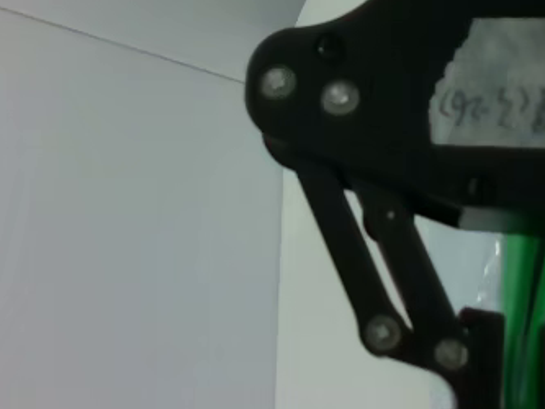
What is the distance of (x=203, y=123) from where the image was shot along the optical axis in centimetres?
74.6

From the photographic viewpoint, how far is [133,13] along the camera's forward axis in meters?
0.795

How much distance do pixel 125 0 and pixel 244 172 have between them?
0.618 feet

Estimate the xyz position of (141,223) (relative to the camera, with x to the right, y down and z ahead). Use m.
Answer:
(-0.087, 0.013, 0.658)

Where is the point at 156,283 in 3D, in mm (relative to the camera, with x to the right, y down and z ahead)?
(-73, 50, 630)

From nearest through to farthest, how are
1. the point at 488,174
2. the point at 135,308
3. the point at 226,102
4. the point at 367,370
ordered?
the point at 488,174 < the point at 367,370 < the point at 135,308 < the point at 226,102

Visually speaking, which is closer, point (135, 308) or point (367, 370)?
point (367, 370)

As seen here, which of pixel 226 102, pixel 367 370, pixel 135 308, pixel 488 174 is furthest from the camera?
pixel 226 102

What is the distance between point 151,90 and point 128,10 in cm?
8.9

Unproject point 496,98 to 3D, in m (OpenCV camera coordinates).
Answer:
(0.033, -0.016, 0.147)

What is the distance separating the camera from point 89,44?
75.2 centimetres

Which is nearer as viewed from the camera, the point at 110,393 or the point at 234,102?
the point at 110,393

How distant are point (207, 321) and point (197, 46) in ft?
0.879

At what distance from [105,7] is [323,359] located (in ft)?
1.232

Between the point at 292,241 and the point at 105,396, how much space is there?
0.174 meters

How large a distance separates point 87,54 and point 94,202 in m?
0.146

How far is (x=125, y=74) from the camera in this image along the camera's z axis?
0.747 meters

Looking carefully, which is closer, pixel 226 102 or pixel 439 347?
pixel 439 347

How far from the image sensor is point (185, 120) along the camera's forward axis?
2.433ft

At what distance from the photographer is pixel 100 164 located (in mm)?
678

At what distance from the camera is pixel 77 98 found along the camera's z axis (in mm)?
710

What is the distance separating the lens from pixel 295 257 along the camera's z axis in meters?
0.655

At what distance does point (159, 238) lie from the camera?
0.656 meters
